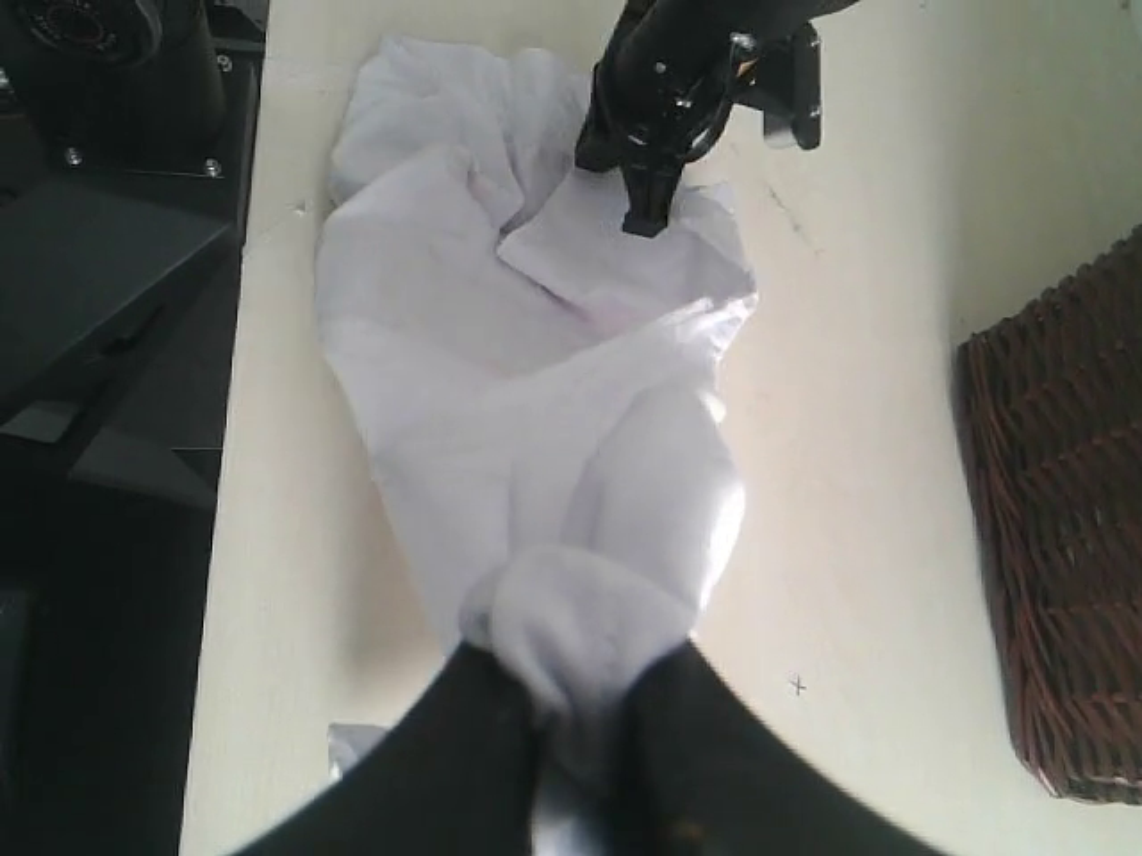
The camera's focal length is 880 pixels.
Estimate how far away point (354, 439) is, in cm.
48.8
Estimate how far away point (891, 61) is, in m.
0.679
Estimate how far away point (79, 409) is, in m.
0.503
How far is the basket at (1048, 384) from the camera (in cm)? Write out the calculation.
Physical span ≈ 28.4 cm
Opposite edges: (1049, 291), (1049, 790)
Apparent span = 790 - 291 = 499 px
Distance from the camera = focal length × physical span / apparent span = 880 × 28.4 / 499 = 50.1 cm
